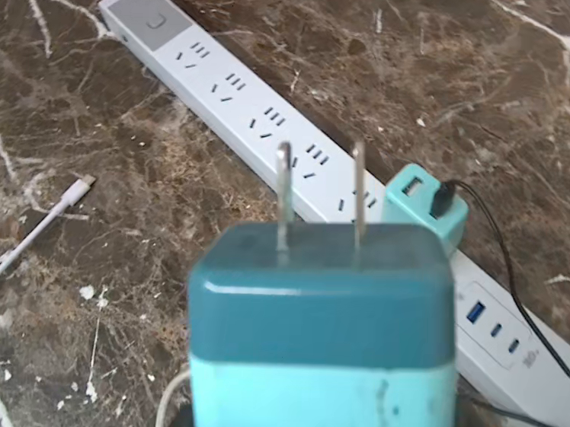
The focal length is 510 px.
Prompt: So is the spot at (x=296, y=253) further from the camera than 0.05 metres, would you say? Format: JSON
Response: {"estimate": true}

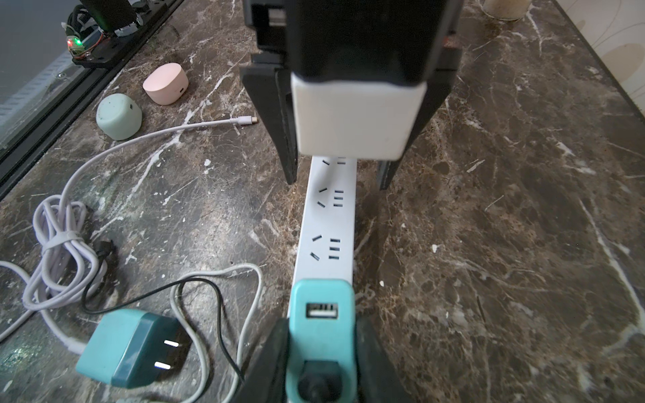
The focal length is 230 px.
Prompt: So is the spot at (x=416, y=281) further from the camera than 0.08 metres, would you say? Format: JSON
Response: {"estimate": true}

